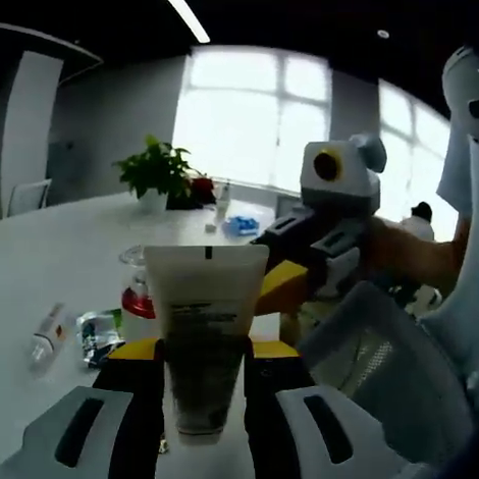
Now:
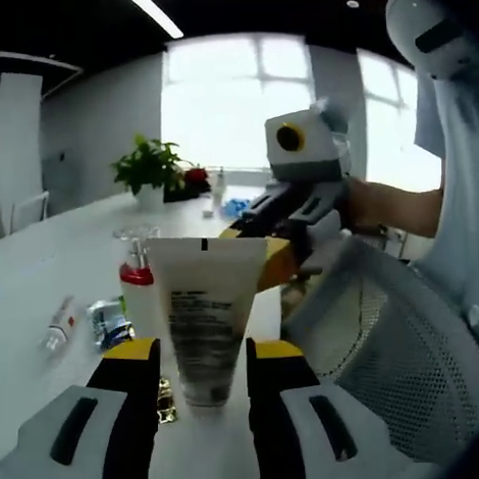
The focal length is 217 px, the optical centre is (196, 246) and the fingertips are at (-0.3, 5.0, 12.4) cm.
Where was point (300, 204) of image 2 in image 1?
[323, 234]
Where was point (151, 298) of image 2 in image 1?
[151, 326]
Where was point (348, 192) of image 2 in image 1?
[370, 232]
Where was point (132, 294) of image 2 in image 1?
[131, 319]
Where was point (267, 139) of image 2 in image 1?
[304, 163]
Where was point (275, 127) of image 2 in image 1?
[314, 153]
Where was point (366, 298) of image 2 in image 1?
[370, 344]
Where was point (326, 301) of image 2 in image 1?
[330, 342]
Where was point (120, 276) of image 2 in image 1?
[122, 302]
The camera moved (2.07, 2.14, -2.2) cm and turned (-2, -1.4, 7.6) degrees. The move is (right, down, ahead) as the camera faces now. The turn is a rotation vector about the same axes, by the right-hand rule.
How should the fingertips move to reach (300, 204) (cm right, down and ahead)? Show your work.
Same point in image 1: (323, 234)
Lens distortion: too large to triangulate
Depth ~ 18.5 cm
Right of the camera ~ 9.8 cm
Down from the camera ~ -4.0 cm
From the fingertips = (right, down, depth) - fingertips = (9.8, -4.0, 18.5) - (-0.3, 5.0, 12.4) = (10.1, -9.0, 6.1) cm
Between the fingers? no
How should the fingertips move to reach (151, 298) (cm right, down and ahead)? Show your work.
Same point in image 1: (151, 326)
Lens distortion: too large to triangulate
Depth ~ 20.0 cm
Right of the camera ~ -4.3 cm
Down from the camera ~ 4.9 cm
From the fingertips = (right, down, depth) - fingertips = (-4.3, 4.9, 20.0) - (-0.3, 5.0, 12.4) = (-4.0, -0.1, 7.6) cm
Between the fingers? no
